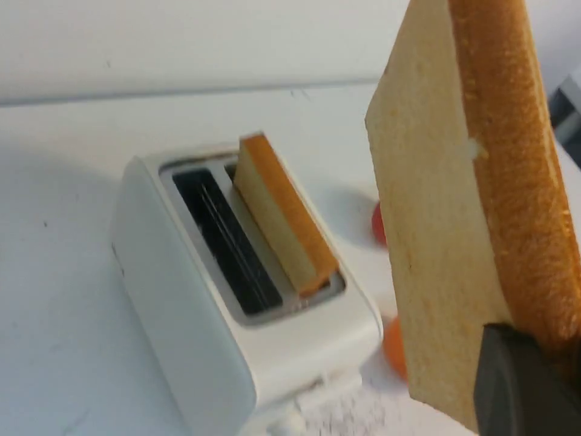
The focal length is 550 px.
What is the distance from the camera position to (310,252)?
0.35 meters

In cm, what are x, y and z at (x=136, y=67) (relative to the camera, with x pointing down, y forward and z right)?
(-17.4, 64.9, -17.7)

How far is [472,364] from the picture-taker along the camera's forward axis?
0.455 ft

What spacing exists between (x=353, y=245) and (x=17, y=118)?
15.14 inches

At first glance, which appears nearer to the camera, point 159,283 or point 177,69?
point 159,283

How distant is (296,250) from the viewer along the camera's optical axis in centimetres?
36.3

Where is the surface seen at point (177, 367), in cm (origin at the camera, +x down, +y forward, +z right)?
(11.7, 43.5, -8.9)

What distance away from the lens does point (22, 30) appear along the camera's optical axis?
1.807 feet

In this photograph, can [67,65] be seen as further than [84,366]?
Yes

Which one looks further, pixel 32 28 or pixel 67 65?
pixel 67 65

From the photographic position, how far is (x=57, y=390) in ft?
1.49

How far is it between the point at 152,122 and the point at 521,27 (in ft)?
1.88

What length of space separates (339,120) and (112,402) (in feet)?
1.55

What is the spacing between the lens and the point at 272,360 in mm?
347

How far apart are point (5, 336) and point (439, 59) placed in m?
0.45

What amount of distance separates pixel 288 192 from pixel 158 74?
36.9 centimetres

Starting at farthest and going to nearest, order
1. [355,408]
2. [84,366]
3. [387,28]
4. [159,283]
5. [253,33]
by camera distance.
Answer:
[387,28] → [253,33] → [355,408] → [84,366] → [159,283]

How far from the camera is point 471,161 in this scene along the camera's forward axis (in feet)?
0.39

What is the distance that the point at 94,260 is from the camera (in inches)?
20.71

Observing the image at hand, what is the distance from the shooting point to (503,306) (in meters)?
0.11

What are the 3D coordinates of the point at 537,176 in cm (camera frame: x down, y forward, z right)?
(-0.9, 11.4, 5.2)

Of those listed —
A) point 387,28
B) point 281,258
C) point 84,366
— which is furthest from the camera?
point 387,28

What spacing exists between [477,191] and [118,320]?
1.445ft
